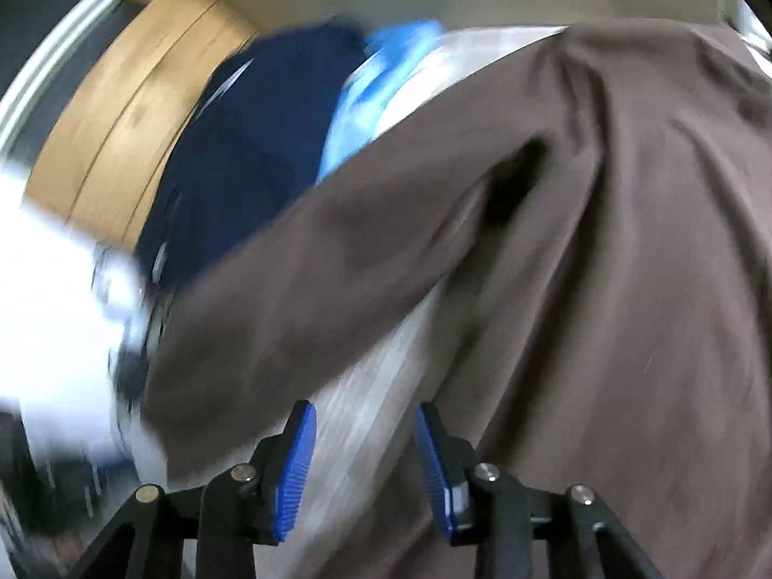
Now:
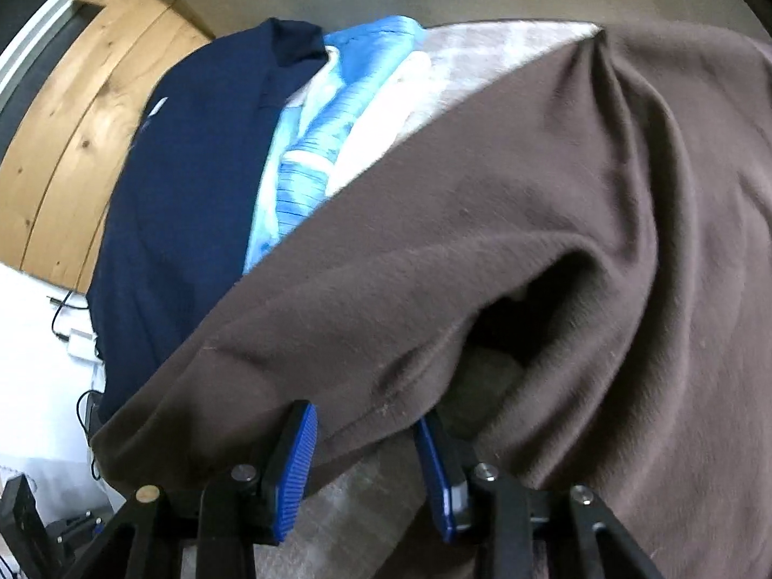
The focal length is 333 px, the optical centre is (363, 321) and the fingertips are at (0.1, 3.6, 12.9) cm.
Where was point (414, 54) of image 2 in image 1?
[434, 51]
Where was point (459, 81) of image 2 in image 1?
[464, 68]
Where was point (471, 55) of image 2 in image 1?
[473, 51]
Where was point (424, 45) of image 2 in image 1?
[441, 44]
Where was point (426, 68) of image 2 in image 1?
[442, 60]
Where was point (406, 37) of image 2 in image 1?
[429, 38]
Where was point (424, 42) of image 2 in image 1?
[442, 42]
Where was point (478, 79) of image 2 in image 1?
[477, 66]
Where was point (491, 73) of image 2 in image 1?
[486, 62]
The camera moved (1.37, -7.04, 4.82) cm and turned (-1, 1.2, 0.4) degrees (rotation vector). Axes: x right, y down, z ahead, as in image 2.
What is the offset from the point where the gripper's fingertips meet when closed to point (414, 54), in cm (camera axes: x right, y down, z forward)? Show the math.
In image 1: (434, 51)
Lens distortion: too large to triangulate
Depth: about 16.0 cm
Right of the camera: about 3.3 cm
Down from the camera: about -17.2 cm
Offset = (right, down, depth) - fingertips = (3.3, -17.2, 16.0) - (0.1, 3.6, 12.9) = (3.2, -20.8, 3.1) cm
Between the fingers? no
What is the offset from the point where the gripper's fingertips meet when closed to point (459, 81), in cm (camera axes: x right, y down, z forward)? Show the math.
In image 1: (464, 68)
Lens distortion: too large to triangulate
Depth: about 14.5 cm
Right of the camera: about 5.4 cm
Down from the camera: about -13.5 cm
Offset = (right, down, depth) - fingertips = (5.4, -13.5, 14.5) - (0.1, 3.6, 12.9) = (5.3, -17.1, 1.6) cm
Between the fingers? no
